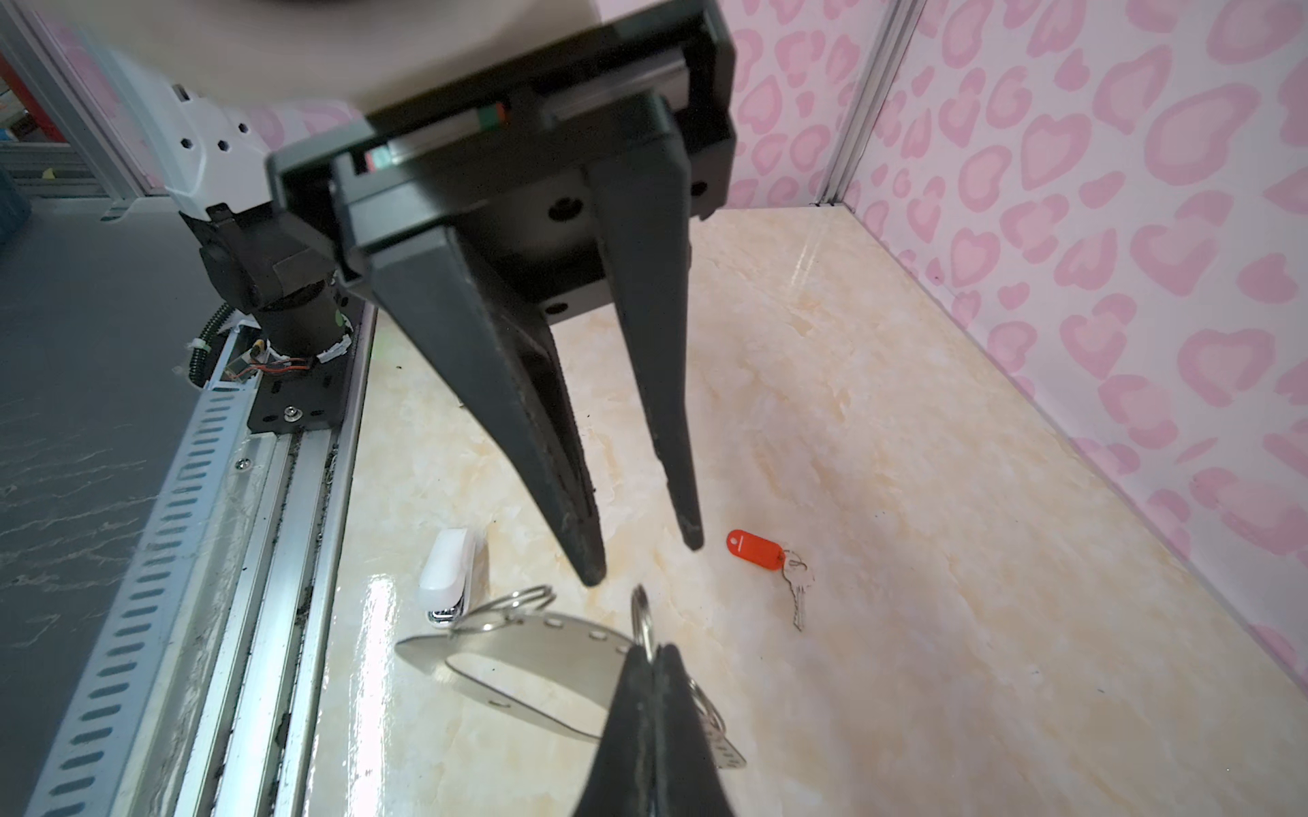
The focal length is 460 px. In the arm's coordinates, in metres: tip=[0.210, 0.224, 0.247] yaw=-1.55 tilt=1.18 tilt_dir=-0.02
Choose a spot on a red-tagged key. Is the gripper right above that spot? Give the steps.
Red-tagged key: at (746, 546)
Where the gripper would land: (606, 776)
Error right in the image ≈ 0.108 m
Error up in the image ≈ 0.142 m
Image right, in the arm's axes = (cos(yaw), sin(yaw)) = (cos(-1.55), sin(-1.55)) = (0.021, -1.000)
Image up, in the arm's axes = (-sin(yaw), cos(yaw)) = (1.000, 0.021)
Move = error right × image right + error up × image up = 0.108 × (0.021, -1.000) + 0.142 × (1.000, 0.021) = (0.144, -0.105) m
Goal = tip + move = (0.210, 0.224) + (0.144, -0.105) = (0.354, 0.119) m
Distance to move = √(0.144² + (-0.105)²) = 0.178 m
Lined up (within 0.02 m)? 0.178 ≥ 0.02, so no
